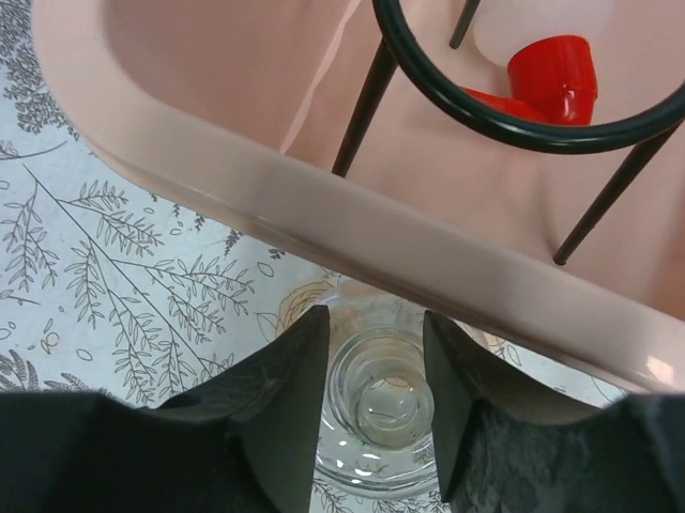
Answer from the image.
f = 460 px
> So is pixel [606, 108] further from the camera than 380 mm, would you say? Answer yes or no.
No
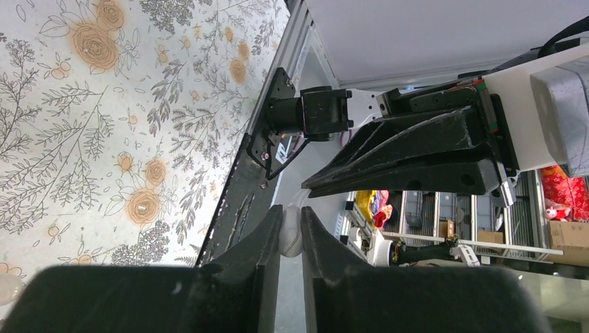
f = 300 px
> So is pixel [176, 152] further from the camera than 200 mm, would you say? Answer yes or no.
Yes
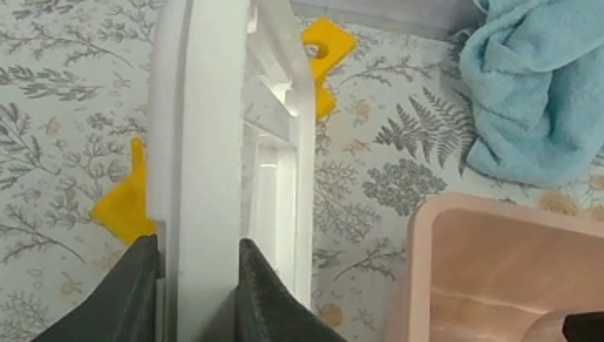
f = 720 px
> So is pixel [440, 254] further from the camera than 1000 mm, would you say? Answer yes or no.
No
